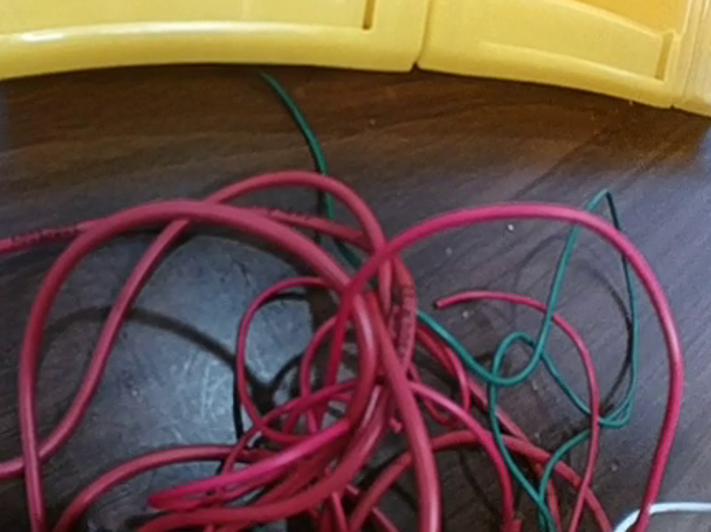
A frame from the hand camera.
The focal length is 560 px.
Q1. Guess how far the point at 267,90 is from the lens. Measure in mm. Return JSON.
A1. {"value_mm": 154}

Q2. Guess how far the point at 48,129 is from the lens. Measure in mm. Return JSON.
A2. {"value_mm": 125}

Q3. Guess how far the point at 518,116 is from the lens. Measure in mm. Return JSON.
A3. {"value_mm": 190}

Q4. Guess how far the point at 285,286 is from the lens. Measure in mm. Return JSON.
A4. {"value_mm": 132}

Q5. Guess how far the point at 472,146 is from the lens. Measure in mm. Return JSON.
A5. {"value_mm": 174}

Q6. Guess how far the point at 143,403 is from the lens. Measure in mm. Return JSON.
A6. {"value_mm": 110}

